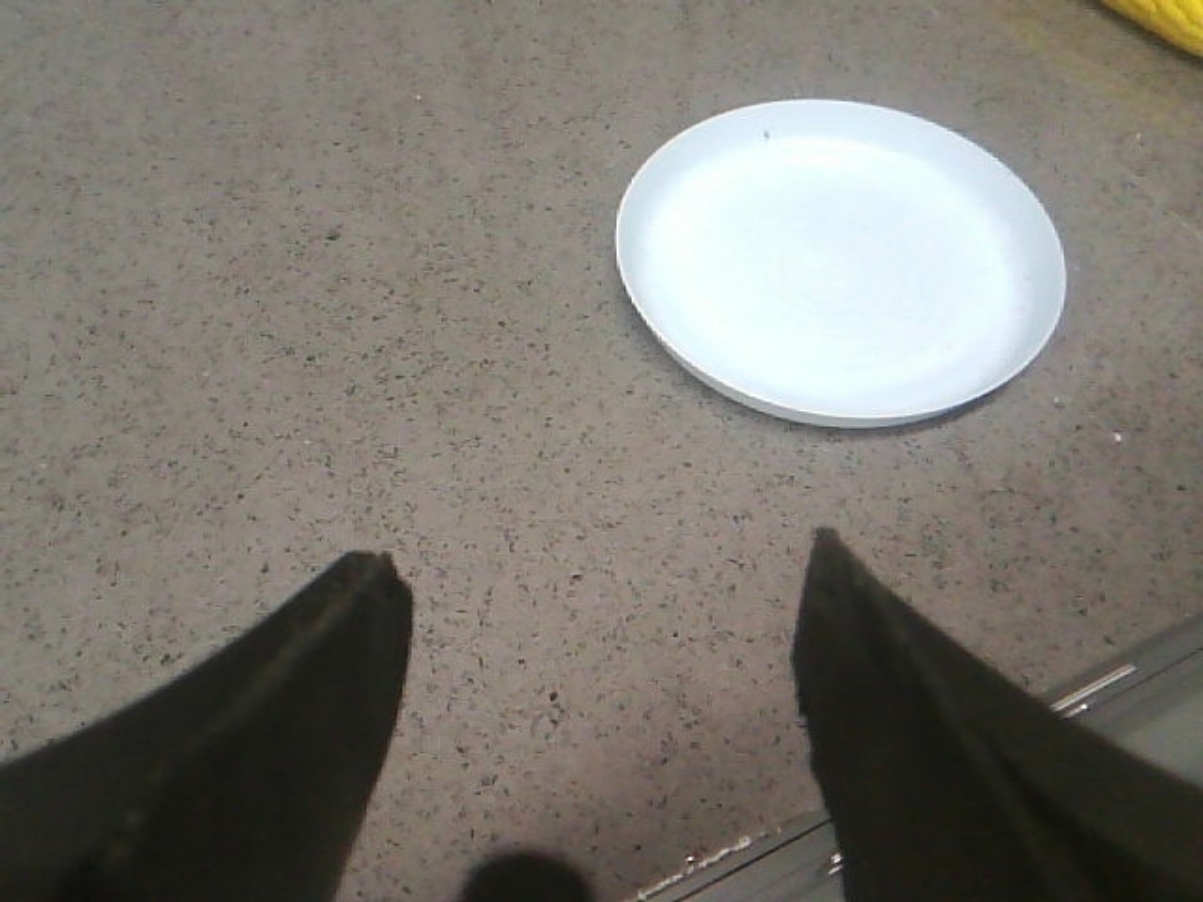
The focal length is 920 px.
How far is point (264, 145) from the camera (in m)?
0.450
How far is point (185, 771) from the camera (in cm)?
7.0
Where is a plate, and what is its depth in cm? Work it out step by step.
Location: (837, 262)
Opposite edges: (619, 263), (1062, 263)
Size in the image = 1062 − 619 = 443 px
True size ≈ 18.1 cm
Depth = focal length × true size / size in the image = 920 × 18.1 / 443 = 37.6 cm
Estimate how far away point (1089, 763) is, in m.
0.072
